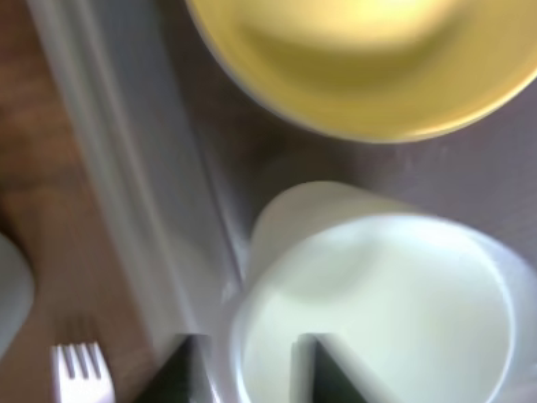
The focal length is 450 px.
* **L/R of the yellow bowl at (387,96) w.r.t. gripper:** right
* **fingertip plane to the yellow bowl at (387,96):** 0.080 meters
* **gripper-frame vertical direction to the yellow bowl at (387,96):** up
